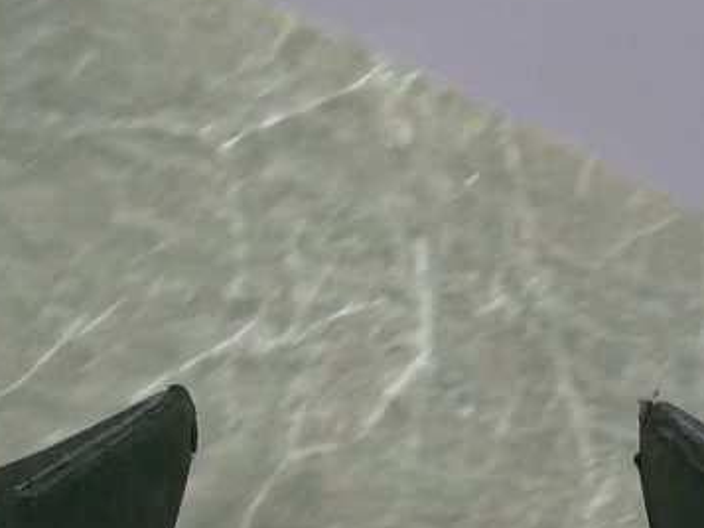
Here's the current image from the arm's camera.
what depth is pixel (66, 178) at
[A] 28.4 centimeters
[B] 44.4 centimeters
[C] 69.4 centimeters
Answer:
[B] 44.4 centimeters
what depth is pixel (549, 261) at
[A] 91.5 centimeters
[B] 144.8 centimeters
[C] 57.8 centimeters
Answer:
[C] 57.8 centimeters
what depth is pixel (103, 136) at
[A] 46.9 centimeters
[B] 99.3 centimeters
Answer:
[A] 46.9 centimeters
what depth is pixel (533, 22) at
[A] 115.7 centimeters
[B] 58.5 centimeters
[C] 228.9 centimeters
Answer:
[B] 58.5 centimeters
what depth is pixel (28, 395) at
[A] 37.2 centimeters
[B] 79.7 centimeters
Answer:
[A] 37.2 centimeters
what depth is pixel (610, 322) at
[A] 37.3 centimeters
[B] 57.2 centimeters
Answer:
[B] 57.2 centimeters
